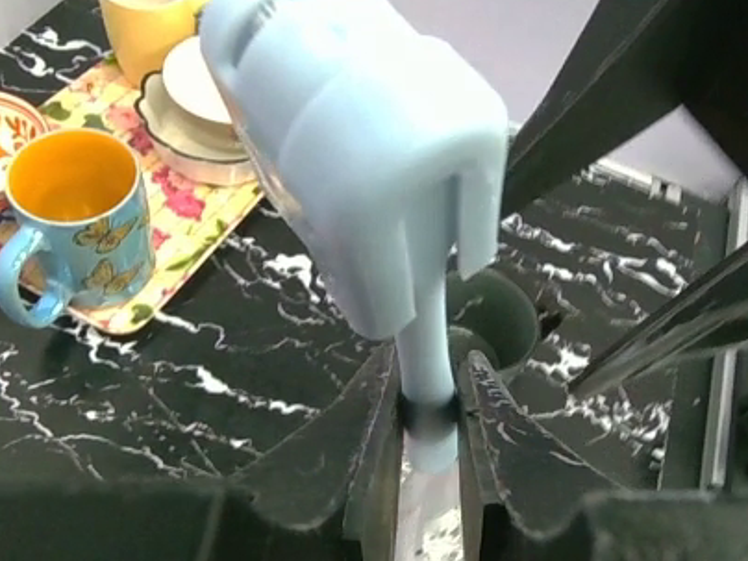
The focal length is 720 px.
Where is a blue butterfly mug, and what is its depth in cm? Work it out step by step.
Pixel: (74, 180)
Endpoints: (57, 130), (76, 307)
Span in the image = √((76 − 57)² + (307 − 130)²) = 178 px
True span ≈ 13.0 cm
Depth = focal length × true span / span in the image = 720 × 13.0 / 178 = 52.6 cm
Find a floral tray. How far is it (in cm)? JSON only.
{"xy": [195, 217], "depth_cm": 62.2}
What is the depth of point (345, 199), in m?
0.077
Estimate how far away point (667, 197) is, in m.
0.775
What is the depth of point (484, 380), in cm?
12.2
